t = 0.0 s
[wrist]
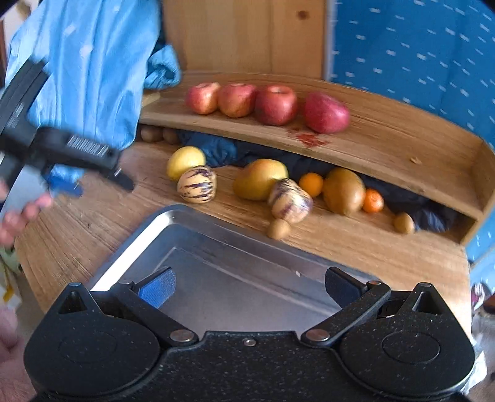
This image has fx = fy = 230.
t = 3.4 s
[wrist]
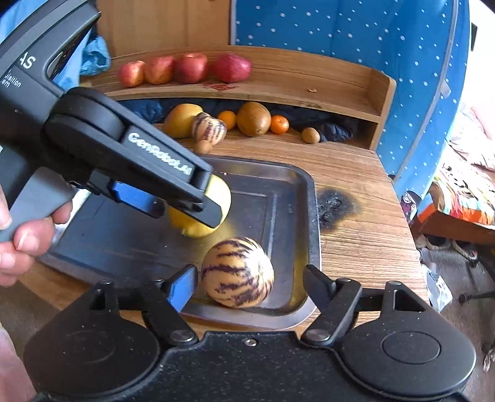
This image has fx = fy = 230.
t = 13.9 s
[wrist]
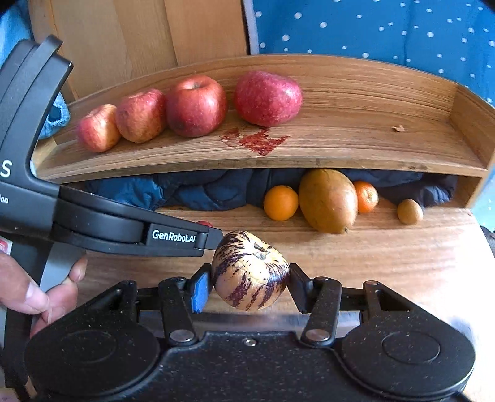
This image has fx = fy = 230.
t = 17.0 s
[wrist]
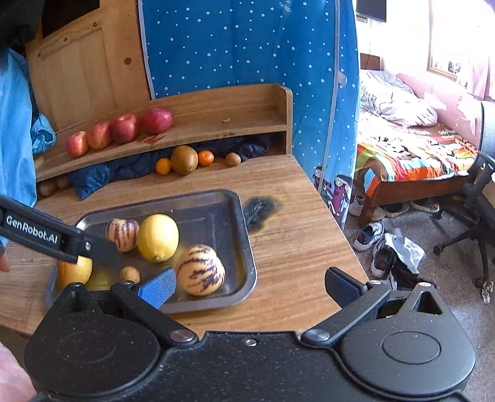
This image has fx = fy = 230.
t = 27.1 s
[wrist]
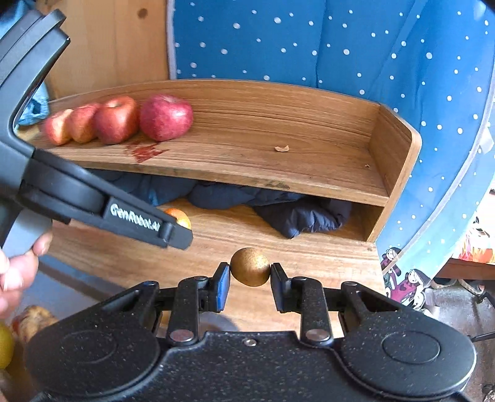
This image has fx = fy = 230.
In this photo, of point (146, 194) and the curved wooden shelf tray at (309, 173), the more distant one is point (146, 194).
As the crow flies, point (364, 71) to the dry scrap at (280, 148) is 15.2 cm.
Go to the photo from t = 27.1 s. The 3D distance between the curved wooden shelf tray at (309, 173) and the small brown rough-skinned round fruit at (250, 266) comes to 12.9 cm.
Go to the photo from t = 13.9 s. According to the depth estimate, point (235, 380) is 4.2 cm from the camera.
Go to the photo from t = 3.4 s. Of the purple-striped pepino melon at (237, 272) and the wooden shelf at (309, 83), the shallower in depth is the purple-striped pepino melon.
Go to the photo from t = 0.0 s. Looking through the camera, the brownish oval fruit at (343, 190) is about 27.3 cm away.
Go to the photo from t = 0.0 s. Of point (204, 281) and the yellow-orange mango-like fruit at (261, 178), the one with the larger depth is the yellow-orange mango-like fruit at (261, 178).
